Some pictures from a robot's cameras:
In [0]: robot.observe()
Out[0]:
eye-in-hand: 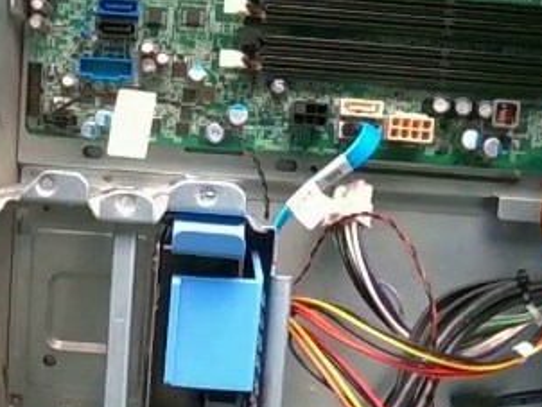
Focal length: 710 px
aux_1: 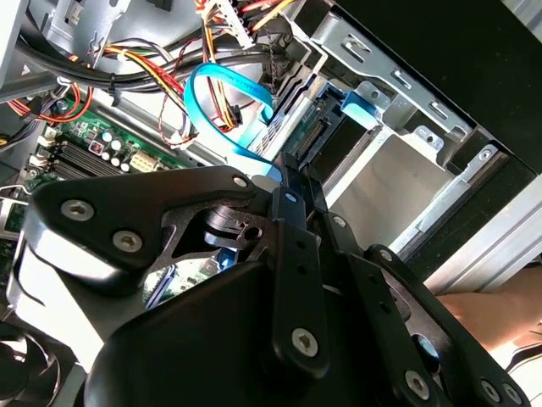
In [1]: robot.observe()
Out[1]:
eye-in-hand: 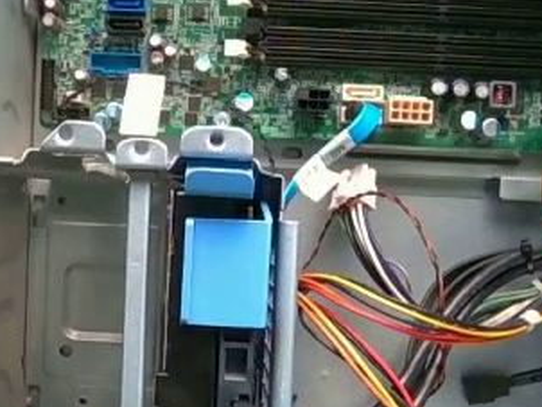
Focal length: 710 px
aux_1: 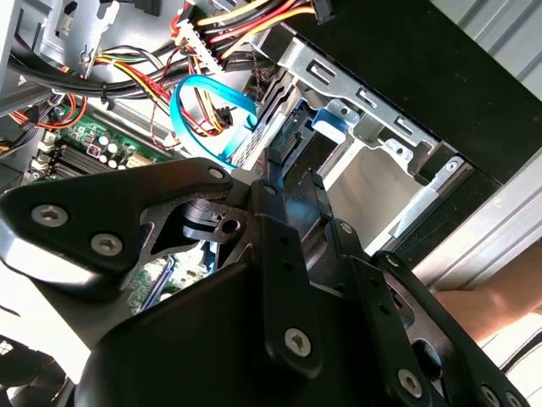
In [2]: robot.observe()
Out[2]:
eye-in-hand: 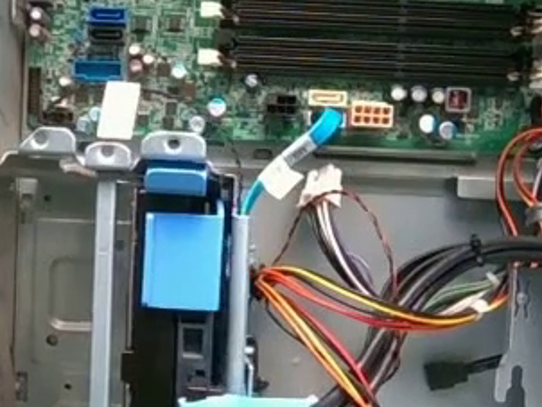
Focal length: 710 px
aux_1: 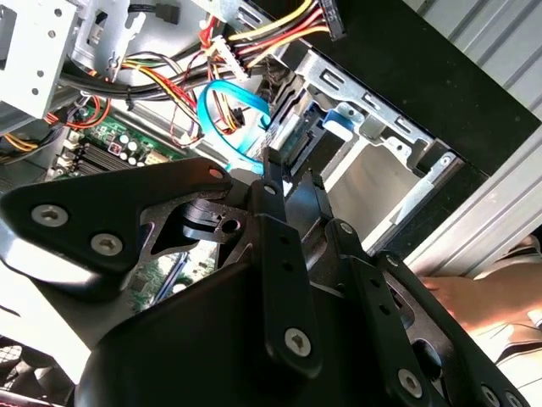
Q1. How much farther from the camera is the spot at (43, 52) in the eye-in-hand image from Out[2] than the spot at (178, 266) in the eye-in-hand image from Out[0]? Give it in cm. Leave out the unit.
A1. 16.4

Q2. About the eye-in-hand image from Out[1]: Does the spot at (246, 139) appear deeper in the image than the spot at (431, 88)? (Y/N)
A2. N

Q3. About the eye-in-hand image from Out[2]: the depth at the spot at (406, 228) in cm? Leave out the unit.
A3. 35.6

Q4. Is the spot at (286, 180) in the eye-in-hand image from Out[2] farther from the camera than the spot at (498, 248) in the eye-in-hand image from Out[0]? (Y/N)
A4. N

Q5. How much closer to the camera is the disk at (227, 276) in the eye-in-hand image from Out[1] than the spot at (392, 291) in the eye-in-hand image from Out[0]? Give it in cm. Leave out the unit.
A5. 12.4

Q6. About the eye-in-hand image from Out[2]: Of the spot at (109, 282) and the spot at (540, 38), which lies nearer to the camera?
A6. spot at (109, 282)

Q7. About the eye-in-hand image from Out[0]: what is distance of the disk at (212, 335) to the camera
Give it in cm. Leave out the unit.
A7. 16.2

